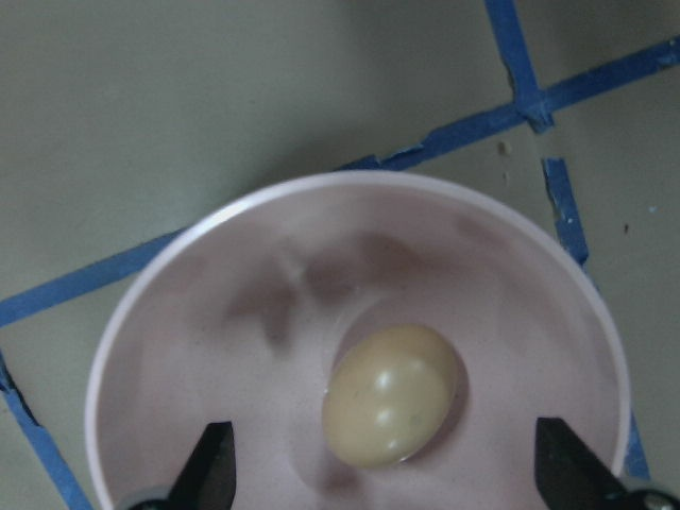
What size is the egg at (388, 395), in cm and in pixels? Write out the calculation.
Actual size ≈ 5.8 cm
Edges: (333, 451), (444, 339)
Size in pixels = √((444 - 333)² + (451 - 339)²) = 158 px
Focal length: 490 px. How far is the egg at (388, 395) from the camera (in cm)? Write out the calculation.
Depth = focal length × actual size / size in pixels = 490 × 5.8 / 158 = 18.0 cm
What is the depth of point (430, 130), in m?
0.179
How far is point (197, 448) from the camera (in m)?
0.129
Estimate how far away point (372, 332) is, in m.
0.189
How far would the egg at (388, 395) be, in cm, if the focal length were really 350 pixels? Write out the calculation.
Depth = focal length × actual size / size in pixels = 350 × 5.8 / 158 = 12.8 cm
